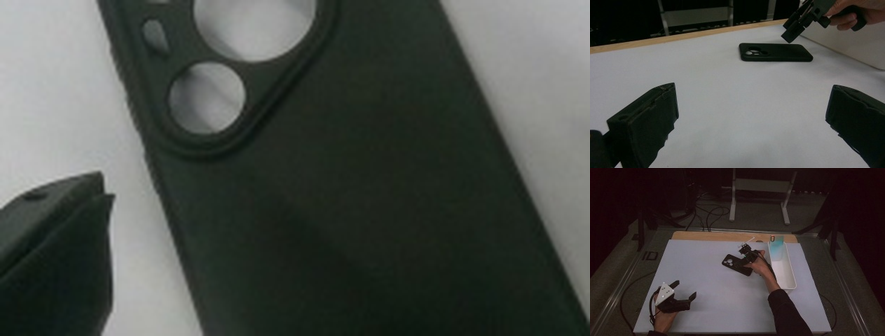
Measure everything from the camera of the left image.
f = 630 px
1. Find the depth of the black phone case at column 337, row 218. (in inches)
5.3
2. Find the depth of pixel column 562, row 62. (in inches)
5.9
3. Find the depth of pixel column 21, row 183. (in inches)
6.0
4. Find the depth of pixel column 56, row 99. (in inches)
6.2
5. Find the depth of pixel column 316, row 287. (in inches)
5.2
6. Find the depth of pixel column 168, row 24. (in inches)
5.8
